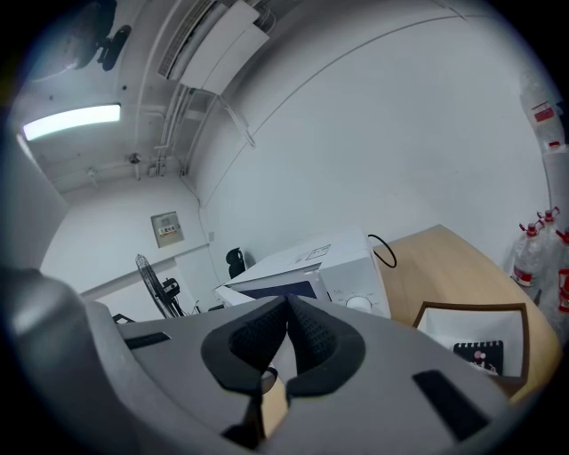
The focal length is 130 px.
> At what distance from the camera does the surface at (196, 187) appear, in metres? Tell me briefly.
Roughly 2.48m.
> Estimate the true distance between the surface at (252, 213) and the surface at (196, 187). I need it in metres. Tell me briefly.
Roughly 1.85m in a straight line.
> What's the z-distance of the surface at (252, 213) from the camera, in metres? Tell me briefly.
1.62m.
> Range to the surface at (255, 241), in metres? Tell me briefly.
That's 1.71m.
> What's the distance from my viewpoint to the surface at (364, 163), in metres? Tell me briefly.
Roughly 0.83m from the viewpoint.
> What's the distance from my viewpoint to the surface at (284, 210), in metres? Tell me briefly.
It's roughly 1.34m from the lens.
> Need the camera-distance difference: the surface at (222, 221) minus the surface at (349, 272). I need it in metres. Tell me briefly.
My estimate is 1.87m.
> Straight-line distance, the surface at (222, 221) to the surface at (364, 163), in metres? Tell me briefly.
It's about 2.05m.
